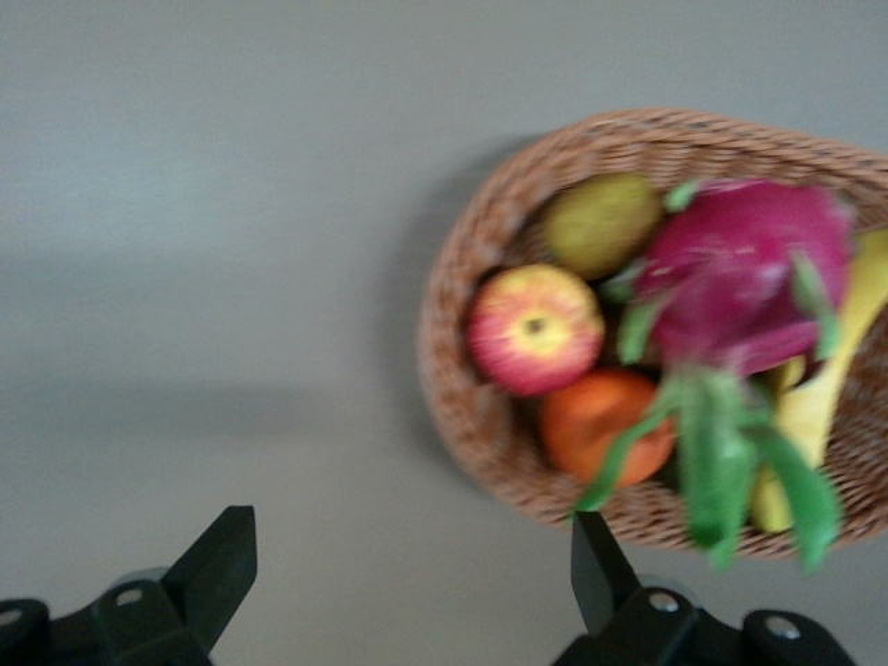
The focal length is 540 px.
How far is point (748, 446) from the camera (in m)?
0.24
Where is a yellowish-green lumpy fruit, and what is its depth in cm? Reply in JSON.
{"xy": [602, 221], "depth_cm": 28.2}
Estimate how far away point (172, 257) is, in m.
0.33
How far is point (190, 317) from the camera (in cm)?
33.9
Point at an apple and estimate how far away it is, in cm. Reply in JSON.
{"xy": [534, 332], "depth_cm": 28.0}
